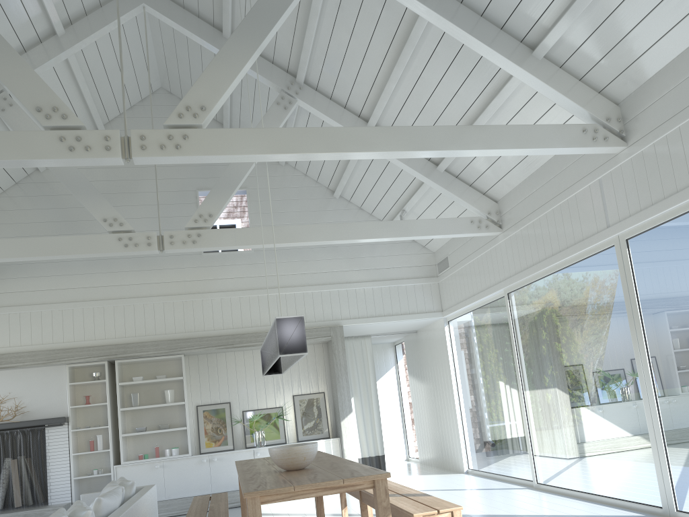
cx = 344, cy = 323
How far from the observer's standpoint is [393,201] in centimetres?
865

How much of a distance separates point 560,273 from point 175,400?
5705 mm

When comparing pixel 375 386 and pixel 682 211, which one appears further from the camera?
pixel 375 386

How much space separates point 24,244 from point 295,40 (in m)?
3.60

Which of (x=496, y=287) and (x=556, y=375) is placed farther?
(x=496, y=287)

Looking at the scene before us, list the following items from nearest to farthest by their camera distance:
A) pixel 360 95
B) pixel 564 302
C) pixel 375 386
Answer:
pixel 564 302 < pixel 360 95 < pixel 375 386

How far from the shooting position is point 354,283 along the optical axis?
9149mm

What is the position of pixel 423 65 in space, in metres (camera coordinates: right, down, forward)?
(0.78, -2.53, 5.82)

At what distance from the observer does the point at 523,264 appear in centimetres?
682

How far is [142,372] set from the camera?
881 centimetres

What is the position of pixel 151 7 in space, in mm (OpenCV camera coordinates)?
(-2221, -3633, 6809)

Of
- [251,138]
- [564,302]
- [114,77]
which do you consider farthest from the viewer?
[114,77]

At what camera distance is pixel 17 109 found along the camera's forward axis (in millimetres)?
6332

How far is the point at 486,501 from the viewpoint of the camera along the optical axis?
6.55 m

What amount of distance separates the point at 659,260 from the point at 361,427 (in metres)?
6.26

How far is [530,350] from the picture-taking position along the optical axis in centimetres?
688

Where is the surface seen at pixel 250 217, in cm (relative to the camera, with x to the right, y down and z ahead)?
(-143, -162, 901)

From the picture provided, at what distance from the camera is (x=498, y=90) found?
18.4 feet

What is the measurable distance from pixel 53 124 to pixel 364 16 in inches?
122

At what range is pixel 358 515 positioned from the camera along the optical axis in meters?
6.54

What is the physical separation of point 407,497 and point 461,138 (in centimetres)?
282

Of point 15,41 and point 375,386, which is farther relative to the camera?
point 375,386

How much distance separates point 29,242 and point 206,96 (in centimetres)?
300
